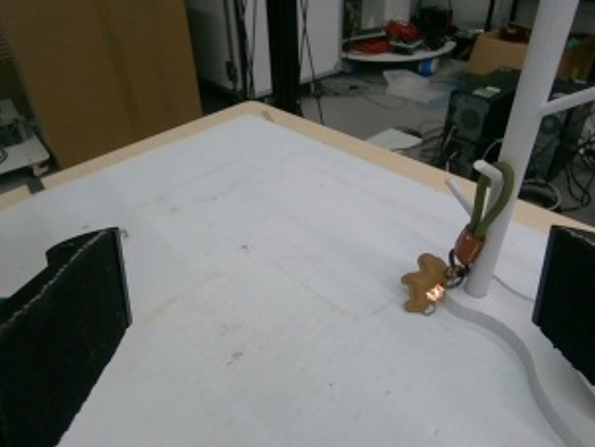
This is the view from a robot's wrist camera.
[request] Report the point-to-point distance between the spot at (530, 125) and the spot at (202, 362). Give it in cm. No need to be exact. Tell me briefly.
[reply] Around 31 centimetres.
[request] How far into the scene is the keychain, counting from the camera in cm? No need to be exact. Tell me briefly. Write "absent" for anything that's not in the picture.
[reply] I'd estimate 40 centimetres.
